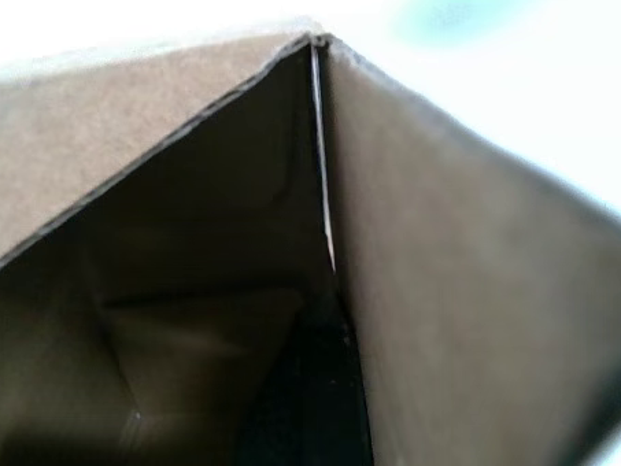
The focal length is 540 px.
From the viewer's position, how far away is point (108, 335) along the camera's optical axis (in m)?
0.10

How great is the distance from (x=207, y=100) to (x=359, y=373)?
0.04 m

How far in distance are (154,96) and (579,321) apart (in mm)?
46

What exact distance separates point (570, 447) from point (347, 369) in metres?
0.03

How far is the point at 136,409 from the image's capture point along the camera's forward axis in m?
0.11

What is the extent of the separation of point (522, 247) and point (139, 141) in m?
0.04

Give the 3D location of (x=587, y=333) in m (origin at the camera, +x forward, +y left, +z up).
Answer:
(0.051, -0.026, -0.010)

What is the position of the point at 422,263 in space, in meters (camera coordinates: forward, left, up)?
(0.057, -0.012, -0.003)

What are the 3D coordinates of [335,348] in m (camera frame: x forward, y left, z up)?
(0.078, -0.003, -0.017)

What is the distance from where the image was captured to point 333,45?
67 mm

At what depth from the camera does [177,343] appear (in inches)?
4.21

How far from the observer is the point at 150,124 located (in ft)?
0.18

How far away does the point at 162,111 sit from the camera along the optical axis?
0.177 ft

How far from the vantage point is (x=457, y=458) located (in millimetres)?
52

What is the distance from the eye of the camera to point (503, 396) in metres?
0.04

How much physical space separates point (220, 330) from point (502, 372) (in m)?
0.07

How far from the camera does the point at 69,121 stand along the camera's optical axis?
0.167ft
